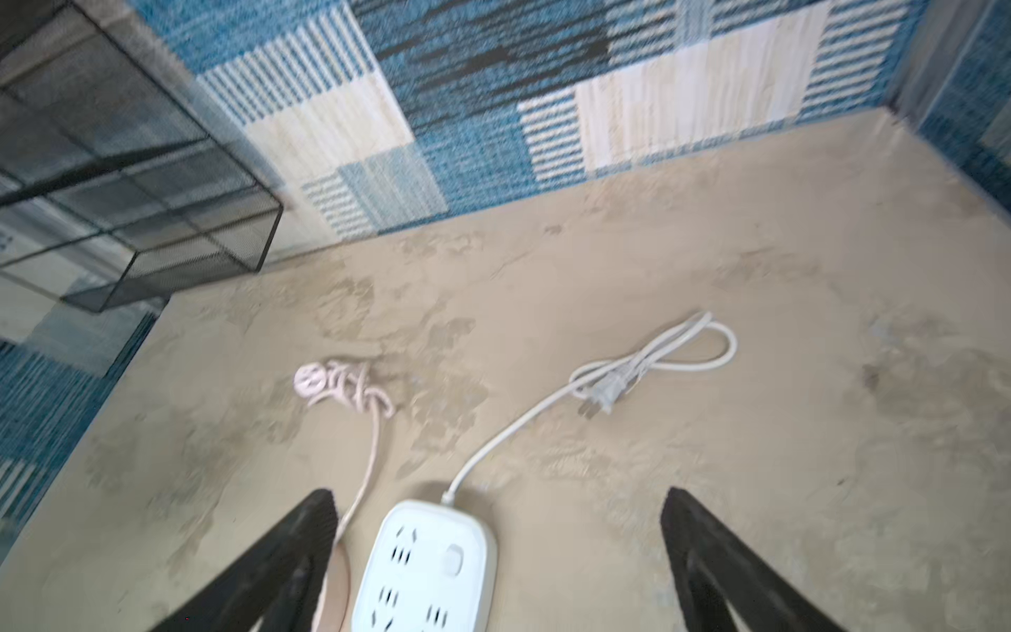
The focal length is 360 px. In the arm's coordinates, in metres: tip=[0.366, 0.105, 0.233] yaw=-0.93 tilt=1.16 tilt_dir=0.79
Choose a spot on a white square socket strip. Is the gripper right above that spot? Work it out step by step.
White square socket strip: pixel (427, 570)
Spot straight below the gripper: (593, 576)
Error right in the picture ≈ -0.117 m
Error up in the picture ≈ 0.005 m
Picture right, in the arm's axes = (cos(yaw), sin(yaw)) = (cos(-0.93), sin(-0.93)) = (0.598, -0.802)
Picture up, in the arm's axes = (-sin(yaw), cos(yaw)) = (0.802, 0.598)
Move = error right * picture right + error up * picture up = -0.117 * (0.598, -0.802) + 0.005 * (0.802, 0.598) = (-0.066, 0.097) m
Goal = tip + move = (0.366, 0.105) + (-0.066, 0.097) = (0.300, 0.202) m
Distance to move = sqrt((-0.066)^2 + 0.097^2) = 0.117 m
Lined up (within 0.02 m)? 0.117 >= 0.02, so no
